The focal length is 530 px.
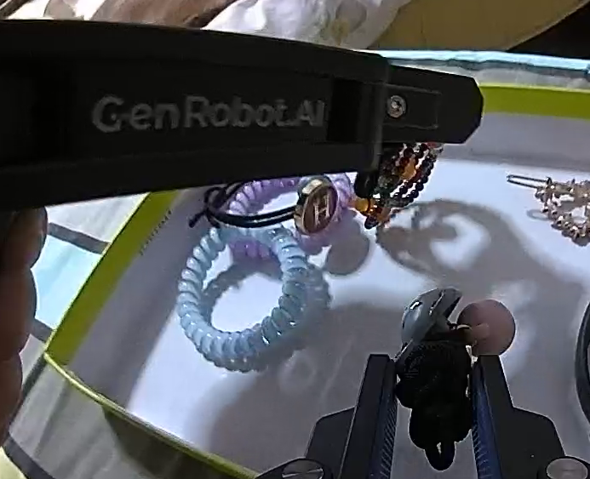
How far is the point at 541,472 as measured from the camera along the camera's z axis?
69 mm

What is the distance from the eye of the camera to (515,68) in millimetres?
229

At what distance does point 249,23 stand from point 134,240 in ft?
1.301

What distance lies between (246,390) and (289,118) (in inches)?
4.70

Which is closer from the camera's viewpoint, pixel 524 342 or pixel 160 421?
pixel 524 342

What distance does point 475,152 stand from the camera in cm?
19.7

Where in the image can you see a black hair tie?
(432, 394)

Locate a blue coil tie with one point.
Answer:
(254, 299)

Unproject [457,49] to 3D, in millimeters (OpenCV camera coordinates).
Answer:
(222, -273, 688)

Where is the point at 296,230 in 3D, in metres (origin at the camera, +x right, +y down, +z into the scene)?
(0.001, -0.003, 0.183)

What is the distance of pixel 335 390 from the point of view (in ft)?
0.502

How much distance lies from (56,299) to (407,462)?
18.4 centimetres

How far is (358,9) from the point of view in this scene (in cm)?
55.1

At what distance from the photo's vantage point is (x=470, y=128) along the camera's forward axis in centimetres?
12.7

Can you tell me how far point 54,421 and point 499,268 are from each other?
7.04 inches

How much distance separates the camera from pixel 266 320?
16.9 cm

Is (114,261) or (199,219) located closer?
(114,261)

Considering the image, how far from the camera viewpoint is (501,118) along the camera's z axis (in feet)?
0.596
